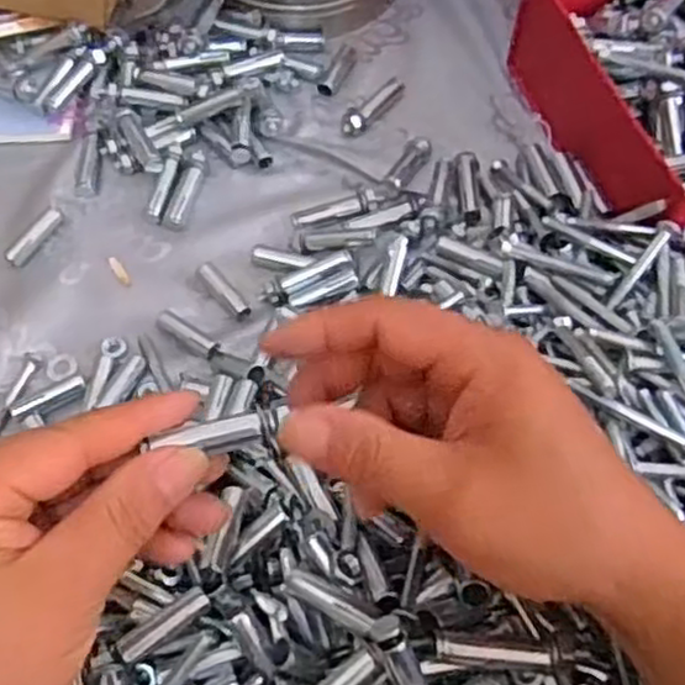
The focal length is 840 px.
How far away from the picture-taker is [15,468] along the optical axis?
9.94 inches

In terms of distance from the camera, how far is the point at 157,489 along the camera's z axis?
27.1 cm

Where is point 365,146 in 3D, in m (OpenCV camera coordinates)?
(0.014, -0.123, 0.520)

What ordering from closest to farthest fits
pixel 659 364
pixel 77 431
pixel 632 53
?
1. pixel 77 431
2. pixel 659 364
3. pixel 632 53

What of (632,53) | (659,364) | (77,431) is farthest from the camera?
(632,53)

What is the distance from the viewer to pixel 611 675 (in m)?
0.34

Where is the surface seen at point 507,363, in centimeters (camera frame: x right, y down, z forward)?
(5.2, 0.6, 27.7)

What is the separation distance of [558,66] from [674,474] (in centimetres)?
25.0

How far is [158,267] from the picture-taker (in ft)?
1.54

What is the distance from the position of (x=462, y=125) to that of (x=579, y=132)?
7.3cm

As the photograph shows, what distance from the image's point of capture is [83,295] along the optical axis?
1.508 ft

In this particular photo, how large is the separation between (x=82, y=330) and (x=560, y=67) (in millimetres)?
309

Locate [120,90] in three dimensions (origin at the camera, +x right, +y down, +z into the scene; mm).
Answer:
(-139, -158, 508)

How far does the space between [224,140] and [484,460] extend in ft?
1.04

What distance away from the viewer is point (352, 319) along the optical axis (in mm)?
295

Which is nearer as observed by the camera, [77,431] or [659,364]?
[77,431]

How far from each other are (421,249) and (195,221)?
0.437 feet

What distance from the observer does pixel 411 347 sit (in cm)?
28.9

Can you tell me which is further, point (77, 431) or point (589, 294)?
point (589, 294)

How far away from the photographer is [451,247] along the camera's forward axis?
0.46m

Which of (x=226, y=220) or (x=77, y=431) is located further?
(x=226, y=220)

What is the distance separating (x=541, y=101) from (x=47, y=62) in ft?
1.04

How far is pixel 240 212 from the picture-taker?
497mm
